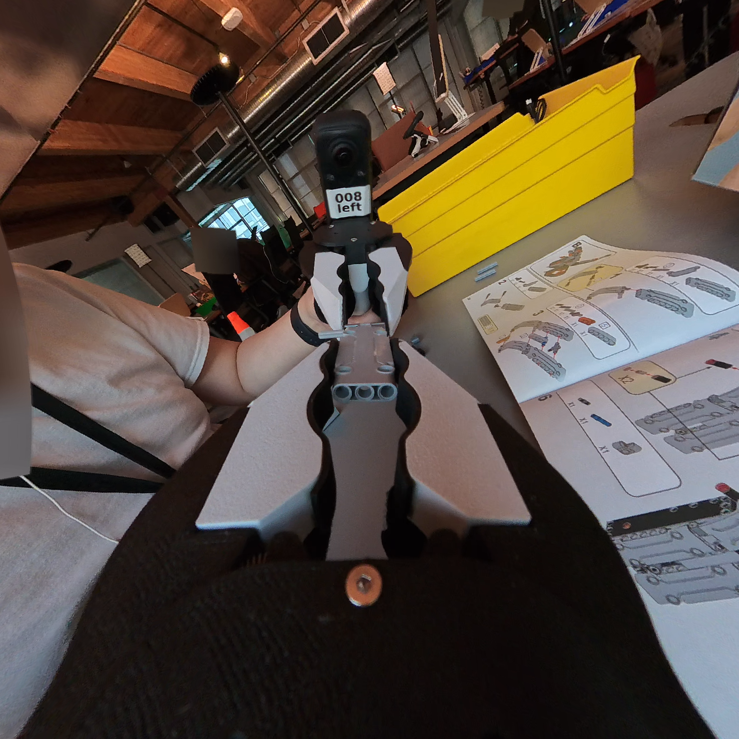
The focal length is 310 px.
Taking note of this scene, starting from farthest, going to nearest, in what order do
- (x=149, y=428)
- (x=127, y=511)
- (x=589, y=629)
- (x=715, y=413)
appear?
(x=149, y=428)
(x=127, y=511)
(x=715, y=413)
(x=589, y=629)

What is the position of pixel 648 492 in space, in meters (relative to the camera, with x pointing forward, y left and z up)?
(0.122, -0.110, -0.048)

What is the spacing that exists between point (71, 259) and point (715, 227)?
7100 millimetres

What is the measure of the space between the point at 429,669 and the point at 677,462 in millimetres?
141

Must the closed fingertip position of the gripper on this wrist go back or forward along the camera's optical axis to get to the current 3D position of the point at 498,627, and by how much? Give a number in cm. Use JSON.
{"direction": "back", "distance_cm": 10.8}

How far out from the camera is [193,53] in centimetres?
400.2

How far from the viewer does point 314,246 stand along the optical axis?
271 mm

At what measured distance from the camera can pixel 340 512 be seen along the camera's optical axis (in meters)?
0.210

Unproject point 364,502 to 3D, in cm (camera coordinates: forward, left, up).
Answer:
(20.5, 0.3, -8.8)

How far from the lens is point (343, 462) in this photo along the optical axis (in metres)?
0.248

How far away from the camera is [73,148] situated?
11.696 ft

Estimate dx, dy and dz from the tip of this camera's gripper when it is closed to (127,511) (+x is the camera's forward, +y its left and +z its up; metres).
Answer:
(0.130, 0.219, -0.143)

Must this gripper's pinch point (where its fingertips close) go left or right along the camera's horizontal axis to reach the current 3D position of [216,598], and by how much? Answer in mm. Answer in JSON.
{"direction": "left", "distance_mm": 22}

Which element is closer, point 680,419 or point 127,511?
point 680,419

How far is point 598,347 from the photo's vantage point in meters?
0.179

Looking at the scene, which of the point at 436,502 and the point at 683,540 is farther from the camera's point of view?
the point at 683,540

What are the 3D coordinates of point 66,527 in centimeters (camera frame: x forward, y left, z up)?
(24.6, 24.0, -12.5)

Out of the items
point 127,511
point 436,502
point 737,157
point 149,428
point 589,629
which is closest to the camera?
point 589,629

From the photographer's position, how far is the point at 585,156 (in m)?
0.319

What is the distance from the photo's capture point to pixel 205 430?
15.22 inches

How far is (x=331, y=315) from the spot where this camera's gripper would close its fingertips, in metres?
0.063

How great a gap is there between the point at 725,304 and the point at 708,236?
0.301 ft

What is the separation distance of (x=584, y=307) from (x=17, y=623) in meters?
0.435

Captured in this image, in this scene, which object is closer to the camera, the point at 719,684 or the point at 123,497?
the point at 719,684

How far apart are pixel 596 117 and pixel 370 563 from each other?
43.1cm

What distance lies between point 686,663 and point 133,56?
5.578 m

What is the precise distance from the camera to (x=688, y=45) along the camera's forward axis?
197.9 centimetres
